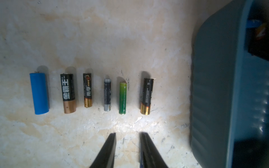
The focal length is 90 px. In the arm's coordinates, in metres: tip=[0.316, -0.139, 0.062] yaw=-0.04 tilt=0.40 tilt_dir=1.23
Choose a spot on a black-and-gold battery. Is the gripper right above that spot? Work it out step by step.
Black-and-gold battery: at (147, 96)
Where the gripper would land: (127, 116)
Error right in the image: about 0.026 m
Error up in the image: about 0.032 m
Image right, in the arm's axes = (cos(yaw), sin(yaw)) = (cos(-0.04), sin(-0.04)) = (0.999, -0.040)
Image up, in the arm's axes = (-sin(yaw), cos(yaw)) = (0.040, 0.999)
Move = error right * image right + error up * image up = 0.026 * (0.999, -0.040) + 0.032 * (0.040, 0.999) = (0.027, 0.031) m
New position = tip + move = (0.316, -0.139) + (0.027, 0.031) = (0.343, -0.108) m
Length of the move = sqrt(0.027^2 + 0.031^2) = 0.041 m
Lined up (within 0.02 m)? 0.041 >= 0.02, so no
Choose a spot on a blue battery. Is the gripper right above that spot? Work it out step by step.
Blue battery: at (39, 93)
Where the gripper would land: (127, 116)
Error right in the image: about -0.111 m
Error up in the image: about 0.038 m
Image right, in the arm's axes = (cos(yaw), sin(yaw)) = (cos(-0.04), sin(-0.04)) = (0.999, -0.040)
Image up, in the arm's axes = (-sin(yaw), cos(yaw)) = (0.040, 0.999)
Move = error right * image right + error up * image up = -0.111 * (0.999, -0.040) + 0.038 * (0.040, 0.999) = (-0.109, 0.042) m
New position = tip + move = (0.316, -0.139) + (-0.109, 0.042) = (0.207, -0.097) m
Length of the move = sqrt((-0.109)^2 + 0.042^2) = 0.117 m
Lined up (within 0.02 m)? 0.117 >= 0.02, so no
